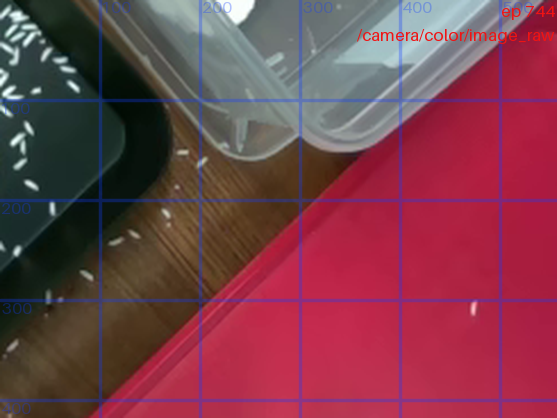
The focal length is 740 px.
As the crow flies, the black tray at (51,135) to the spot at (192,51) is 6.5 centimetres.
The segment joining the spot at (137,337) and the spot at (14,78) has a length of 11.8 centimetres.
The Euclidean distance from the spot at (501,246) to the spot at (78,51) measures 22.1 centimetres.
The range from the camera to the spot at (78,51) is 28.5 centimetres.
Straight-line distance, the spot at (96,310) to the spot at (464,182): 18.1 centimetres.
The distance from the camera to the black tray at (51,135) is 28.7 centimetres.
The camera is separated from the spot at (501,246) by 37.1 centimetres.
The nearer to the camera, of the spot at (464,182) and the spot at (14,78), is the spot at (14,78).
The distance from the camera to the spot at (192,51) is 28.9 centimetres.
